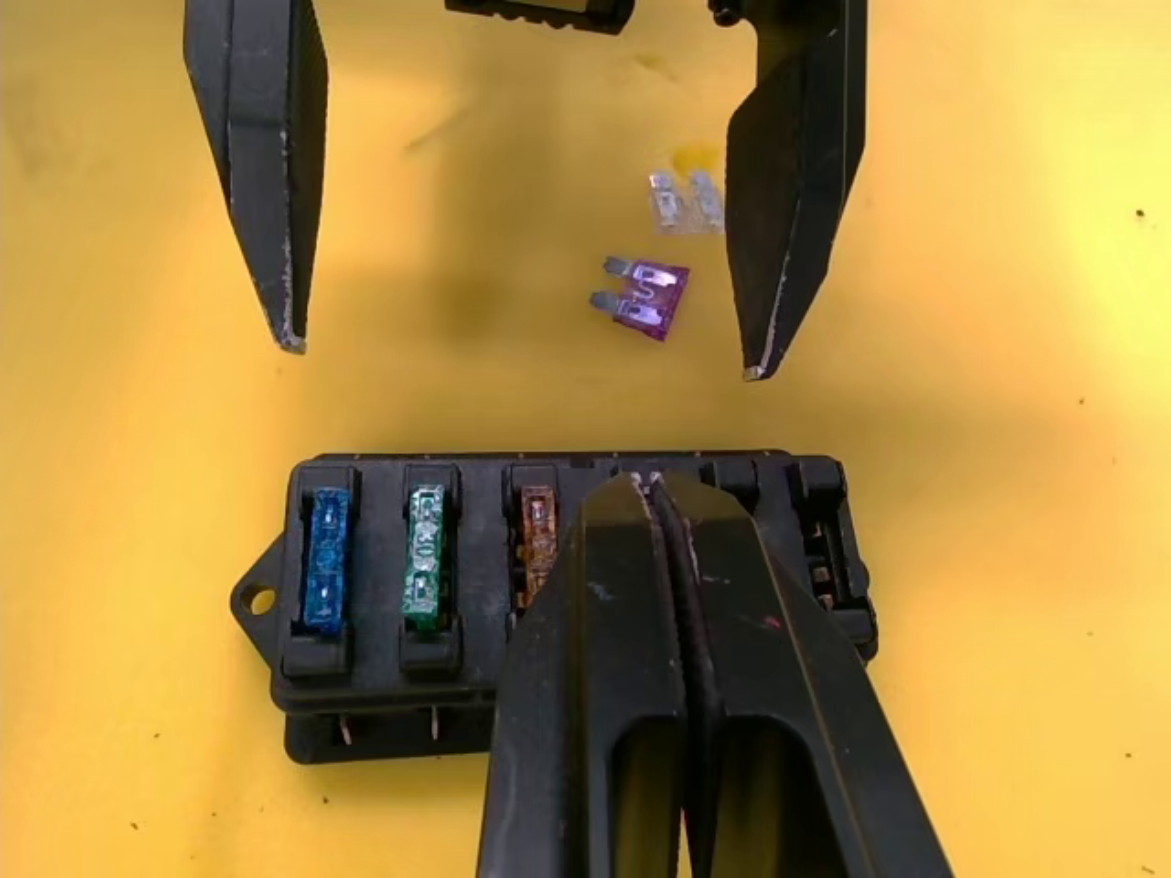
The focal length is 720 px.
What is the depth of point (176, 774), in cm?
11.6
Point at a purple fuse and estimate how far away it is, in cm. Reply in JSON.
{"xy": [644, 306], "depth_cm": 15.6}
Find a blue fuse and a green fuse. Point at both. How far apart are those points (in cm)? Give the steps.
Blue fuse: at (332, 502), depth ≈ 10.6 cm
Green fuse: at (425, 535), depth ≈ 10.5 cm
Offset across the image ≈ 1.5 cm
Depth offset = 10.6 − 10.5 = 0.1 cm
Distance = √(offset across the image² + depth offset²) = √(1.5² + 0.1²) = 1.5 cm
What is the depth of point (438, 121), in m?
0.175
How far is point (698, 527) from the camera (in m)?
0.077
